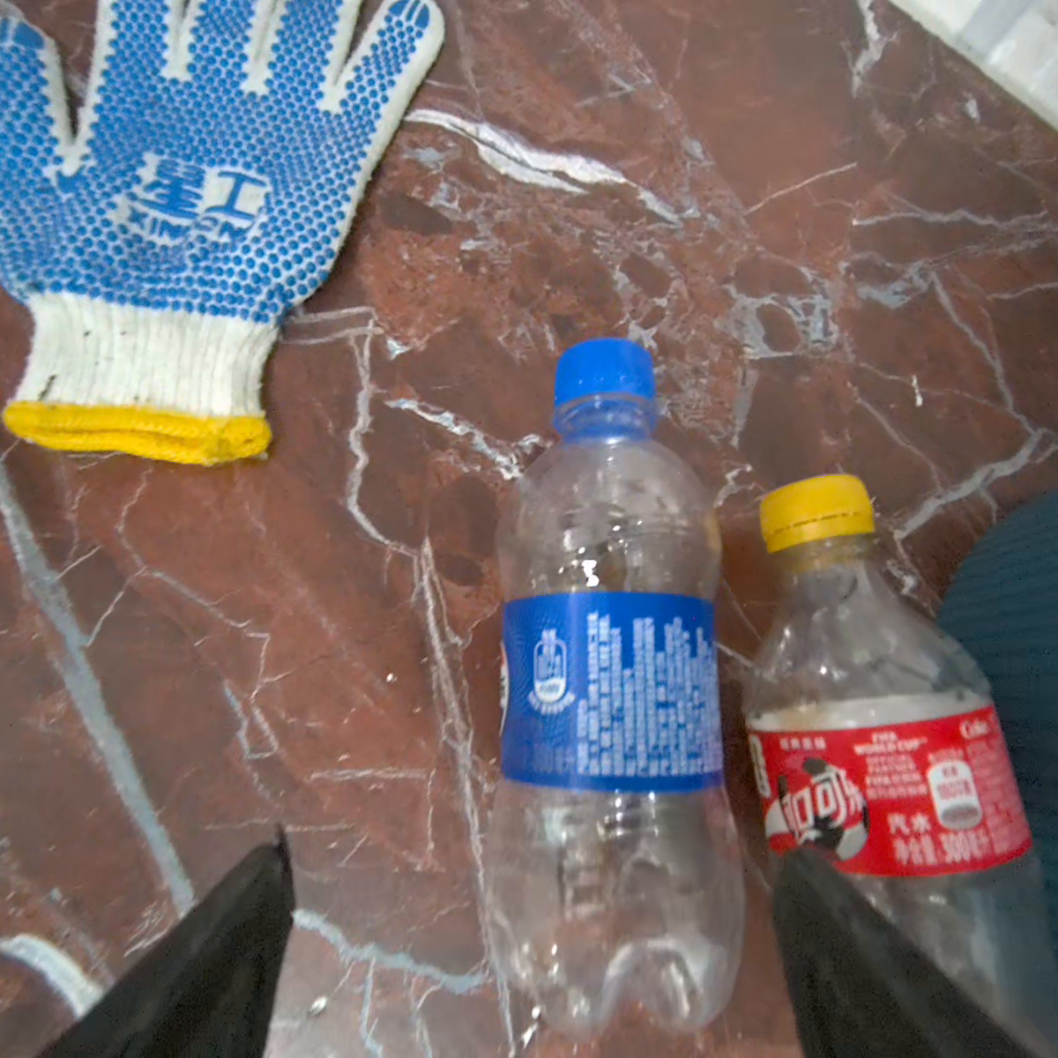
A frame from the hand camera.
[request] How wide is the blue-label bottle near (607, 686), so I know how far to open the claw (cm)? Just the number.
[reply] 5.2
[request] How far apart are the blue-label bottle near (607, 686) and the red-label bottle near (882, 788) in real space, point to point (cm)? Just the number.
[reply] 6.9
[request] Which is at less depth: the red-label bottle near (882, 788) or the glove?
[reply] red-label bottle
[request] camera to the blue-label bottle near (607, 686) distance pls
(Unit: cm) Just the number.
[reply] 13.5
